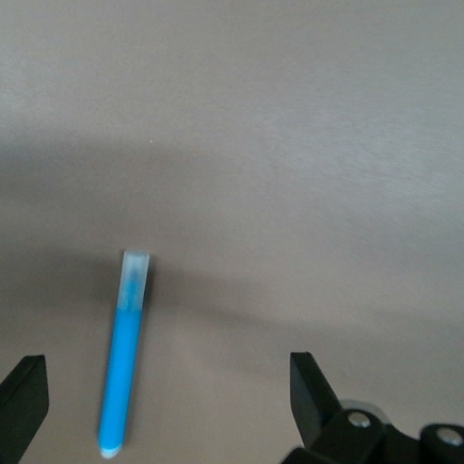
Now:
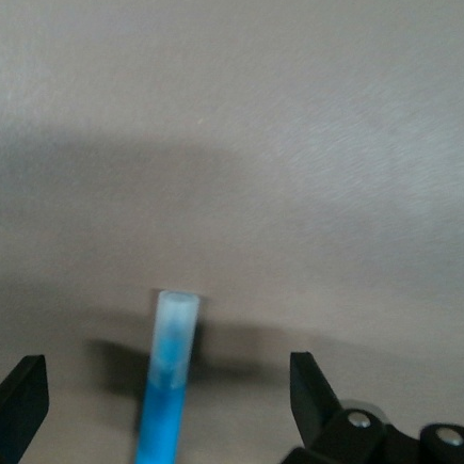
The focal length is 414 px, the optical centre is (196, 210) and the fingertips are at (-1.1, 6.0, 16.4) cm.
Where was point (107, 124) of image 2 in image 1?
[86, 133]
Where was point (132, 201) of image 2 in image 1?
[105, 187]
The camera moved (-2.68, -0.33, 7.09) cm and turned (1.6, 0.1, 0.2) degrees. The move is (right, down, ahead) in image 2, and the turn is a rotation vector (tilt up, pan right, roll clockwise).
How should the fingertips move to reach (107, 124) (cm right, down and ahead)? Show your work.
Match in image 1: (86, 133)
Lens distortion: small
With the camera's turn undone = (86, 133) rotated by (-1.6, -0.1, -0.2) degrees = (86, 145)
Disparity in x = 86 - 107 = -21 px
Pixels from centre = 86 - 196 = -110 px
Depth = (focal length * move right - pixels from centre * move ahead) / disparity = (414 * (-2.68) - (-110) * 7.09) / (-21) = (-1109.52 - (-779.9)) / (-21) = -329.62 / (-21) = 15.7 cm
Right of the camera = (x - centre x) * depth / focal length = (107 - 196) * 15.7 / 414 = -3.4 cm
Down from the camera = (y - centre y) * depth / focal length = (124 - 210) * 15.7 / 414 = -3.3 cm
From the fingertips = (right, down, depth) - fingertips = (-3.4, -3.3, 15.7) - (-1.1, 6.0, 16.4) = (-2.3, -9.3, -0.7) cm
Is that point where the fingertips would close? no
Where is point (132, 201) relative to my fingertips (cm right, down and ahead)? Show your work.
Match in image 1: (105, 187)
Lens distortion: small
With the camera's turn undone = (105, 187) rotated by (-1.6, -0.1, -0.2) degrees = (104, 199)
Disparity in x = 104 - 132 = -28 px
Pixels from centre = 104 - 196 = -92 px
Depth = (focal length * move right - pixels from centre * move ahead) / disparity = (414 * (-2.68) - (-92) * 7.09) / (-28) = (-1109.52 - (-652.28)) / (-28) = -457.24 / (-28) = 16.3 cm
Right of the camera = (x - centre x) * depth / focal length = (132 - 196) * 16.3 / 414 = -2.5 cm
Down from the camera = (y - centre y) * depth / focal length = (201 - 210) * 16.3 / 414 = -0.4 cm
From the fingertips = (right, down, depth) - fingertips = (-2.5, -0.4, 16.3) - (-1.1, 6.0, 16.4) = (-1.4, -6.4, -0.1) cm
Is that point where the fingertips would close? no
